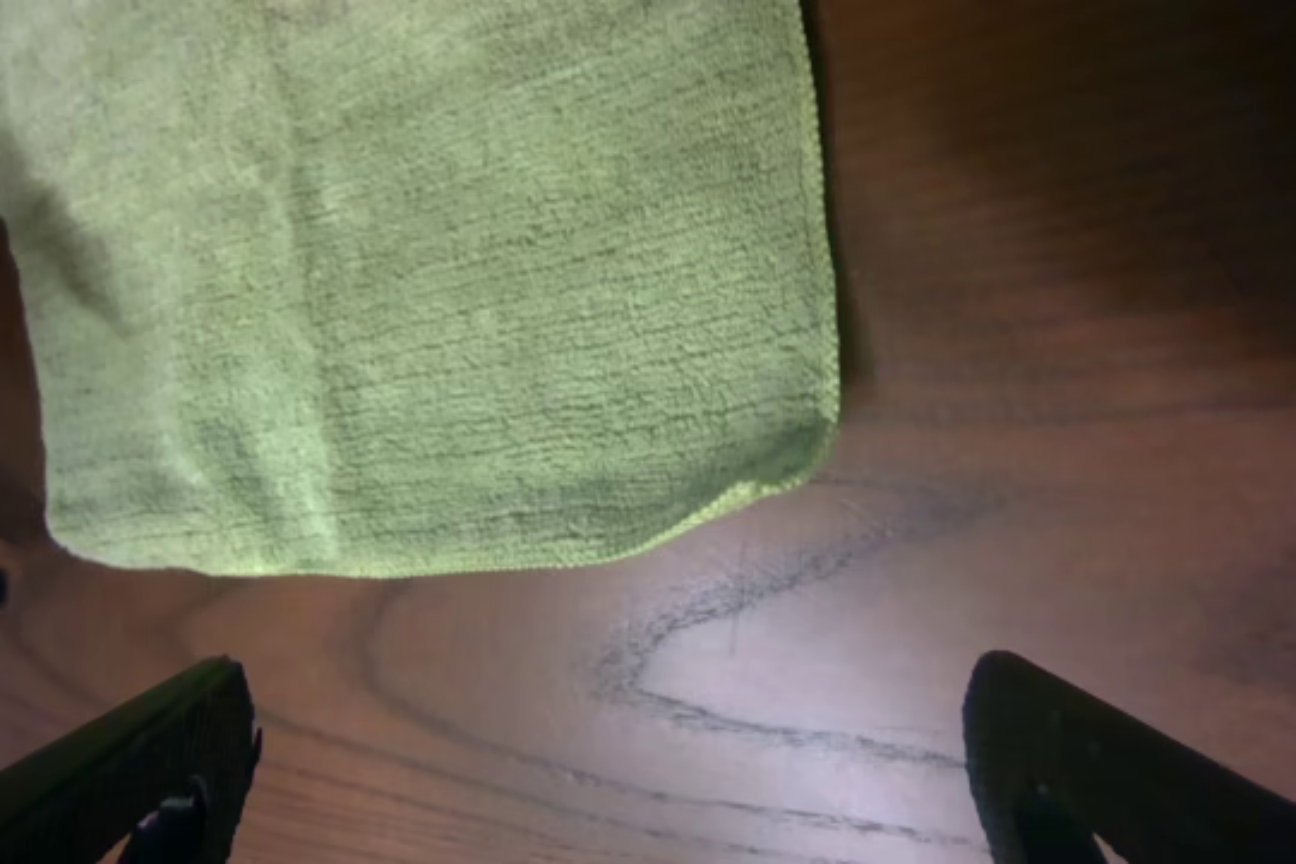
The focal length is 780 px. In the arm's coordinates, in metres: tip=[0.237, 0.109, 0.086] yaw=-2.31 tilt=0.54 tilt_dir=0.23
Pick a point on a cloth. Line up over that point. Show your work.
Cloth: pixel (421, 236)
Spot straight below the gripper: (785, 526)
Offset right in the image ≈ -0.104 m
Offset up in the image ≈ 0.071 m
Image right, in the arm's axes = (cos(yaw), sin(yaw)) = (cos(-2.31), sin(-2.31)) = (-0.674, -0.739)
Image up, in the arm's axes = (-sin(yaw), cos(yaw)) = (0.739, -0.674)
Move = offset right × image right + offset up × image up = -0.104 × (-0.674, -0.739) + 0.071 × (0.739, -0.674) = (0.123, 0.029) m
Goal = tip + move = (0.237, 0.109) + (0.123, 0.029) = (0.360, 0.138) m
Distance to move = √(0.123² + 0.029²) = 0.126 m
Lined up before moving (within 0.02 m)? 0.126 ≥ 0.02, so no
